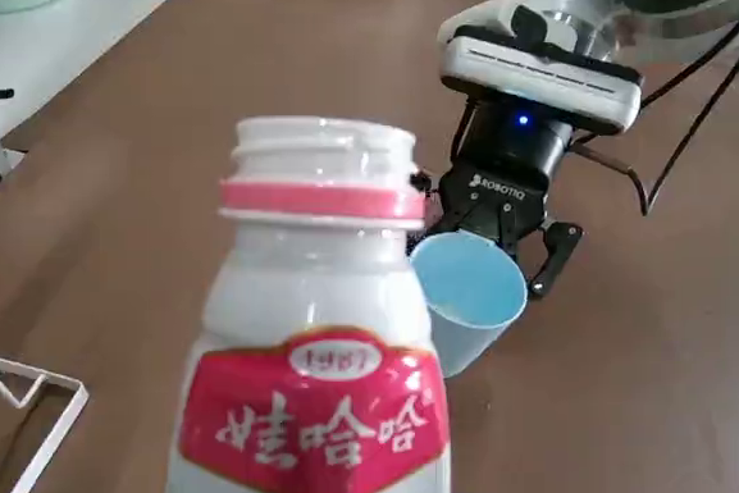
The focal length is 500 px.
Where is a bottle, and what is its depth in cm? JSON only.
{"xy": [309, 485], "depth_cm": 7.6}
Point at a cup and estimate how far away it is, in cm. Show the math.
Pixel: (474, 286)
Edges: (457, 232), (489, 346)
Size in pixels = √((489 - 457)² + (346 - 232)²) = 118 px
True size ≈ 7.9 cm
Depth = focal length × true size / size in pixels = 500 × 7.9 / 118 = 33.5 cm
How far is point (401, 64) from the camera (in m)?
0.627
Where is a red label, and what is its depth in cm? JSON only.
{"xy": [318, 420], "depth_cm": 7.5}
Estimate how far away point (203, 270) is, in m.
0.382
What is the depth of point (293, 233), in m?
0.082
